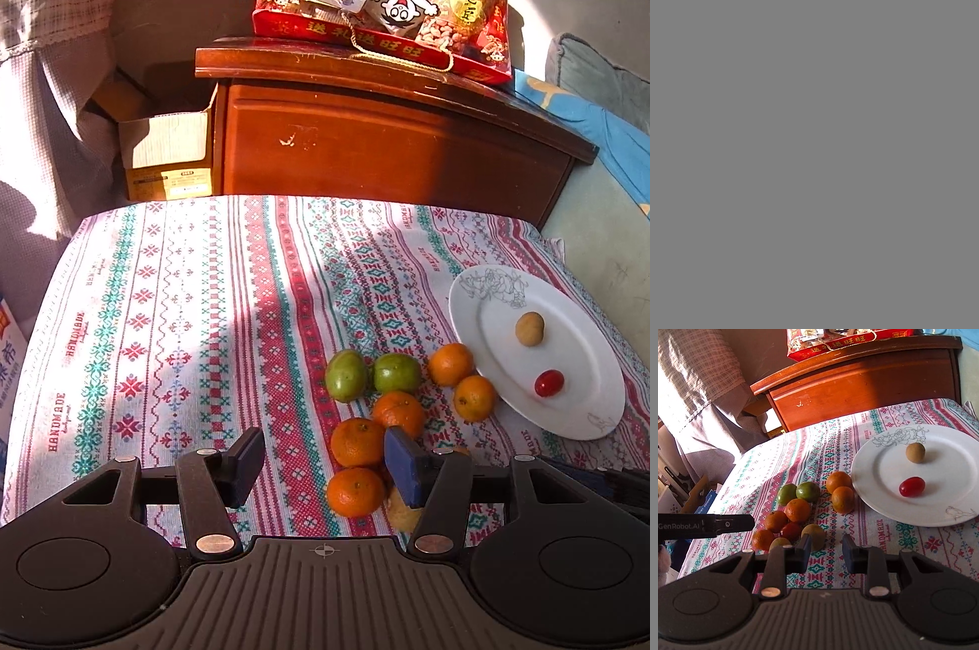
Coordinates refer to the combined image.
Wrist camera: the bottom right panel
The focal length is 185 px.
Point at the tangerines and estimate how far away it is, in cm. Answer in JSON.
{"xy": [797, 509], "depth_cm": 22.2}
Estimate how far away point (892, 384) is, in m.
0.326
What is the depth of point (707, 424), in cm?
50.2
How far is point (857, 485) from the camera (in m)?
0.223
